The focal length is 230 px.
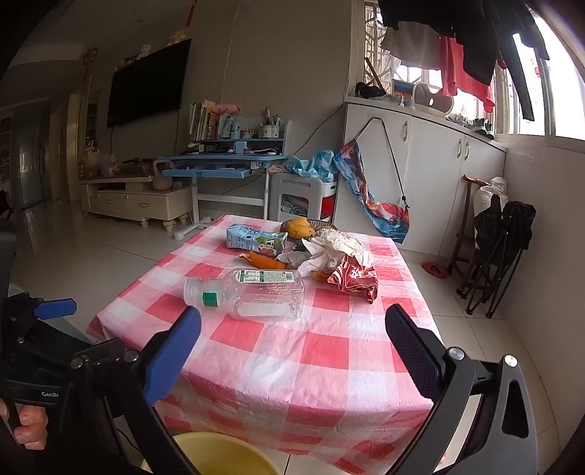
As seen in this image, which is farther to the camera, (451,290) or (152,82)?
(152,82)

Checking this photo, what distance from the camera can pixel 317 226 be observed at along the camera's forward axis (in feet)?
1.901

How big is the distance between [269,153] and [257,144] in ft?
0.641

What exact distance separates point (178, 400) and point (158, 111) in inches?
86.25

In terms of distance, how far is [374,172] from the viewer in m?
1.236

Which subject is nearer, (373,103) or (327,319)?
(327,319)

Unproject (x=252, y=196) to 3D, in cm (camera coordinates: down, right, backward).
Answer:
(-37.1, -30.5, -165.3)

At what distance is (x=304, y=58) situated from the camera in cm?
121.4

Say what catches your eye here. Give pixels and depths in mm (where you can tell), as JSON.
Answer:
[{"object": "folded black chair", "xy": [501, 249]}, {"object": "blue desk", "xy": [223, 164], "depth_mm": 1153}, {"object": "empty clear plastic bottle", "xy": [252, 292]}, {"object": "red snack wrapper", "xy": [357, 280], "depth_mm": 366}, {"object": "milk carton", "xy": [254, 239], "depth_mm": 448}, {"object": "red-and-white checked cloth", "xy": [311, 347], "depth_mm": 254}]

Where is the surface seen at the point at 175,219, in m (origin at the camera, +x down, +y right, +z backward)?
(-0.219, -0.990, -1.718)

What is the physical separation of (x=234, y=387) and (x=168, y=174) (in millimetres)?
1353

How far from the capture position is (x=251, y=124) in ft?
4.819

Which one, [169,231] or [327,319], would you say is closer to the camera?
[327,319]

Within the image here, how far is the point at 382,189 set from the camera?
1259 mm

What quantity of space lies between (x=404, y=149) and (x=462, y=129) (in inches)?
18.54

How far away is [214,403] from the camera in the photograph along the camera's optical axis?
21.2cm

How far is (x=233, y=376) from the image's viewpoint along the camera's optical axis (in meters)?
0.204

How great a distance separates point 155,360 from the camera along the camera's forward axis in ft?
0.207
